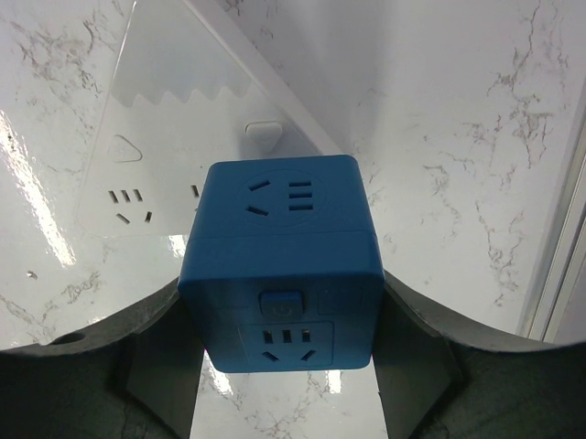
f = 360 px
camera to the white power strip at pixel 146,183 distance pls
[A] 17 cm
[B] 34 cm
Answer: A
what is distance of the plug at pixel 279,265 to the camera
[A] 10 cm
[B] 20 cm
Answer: A
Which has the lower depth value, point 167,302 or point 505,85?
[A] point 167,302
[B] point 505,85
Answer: A
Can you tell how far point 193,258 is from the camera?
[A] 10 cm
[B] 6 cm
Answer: A
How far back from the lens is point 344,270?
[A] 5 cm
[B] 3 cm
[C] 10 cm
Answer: C
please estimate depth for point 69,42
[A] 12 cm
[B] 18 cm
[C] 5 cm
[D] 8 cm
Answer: B
